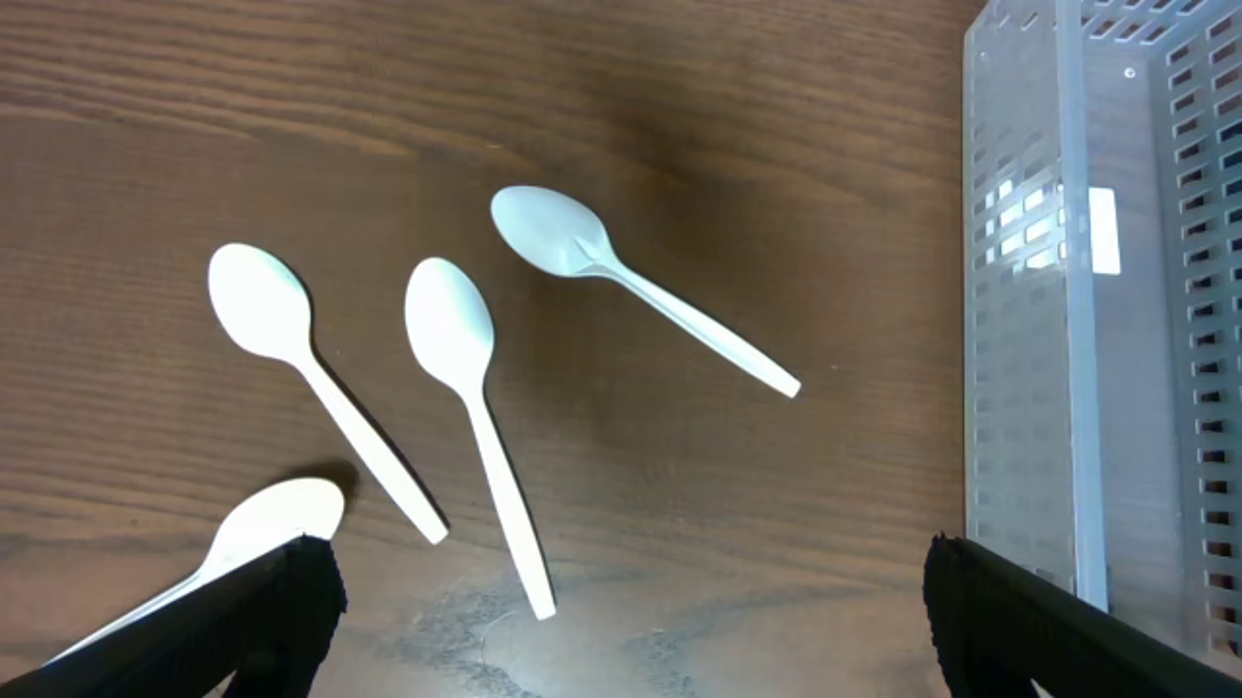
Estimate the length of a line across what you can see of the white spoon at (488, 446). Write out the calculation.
Actual span ≈ 16.8 cm
Opposite edges: (426, 259), (545, 616)
Span in the image = √((545 - 426)² + (616 - 259)²) = 376 px
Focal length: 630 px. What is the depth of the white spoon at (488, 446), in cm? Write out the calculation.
Distance from the camera = focal length · actual span / span in the image = 630 · 16.8 / 376 = 28.1 cm
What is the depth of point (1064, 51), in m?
0.236
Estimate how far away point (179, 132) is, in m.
0.297
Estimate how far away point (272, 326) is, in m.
0.282
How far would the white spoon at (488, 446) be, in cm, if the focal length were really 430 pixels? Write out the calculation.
Distance from the camera = focal length · actual span / span in the image = 430 · 16.8 / 376 = 19.2 cm
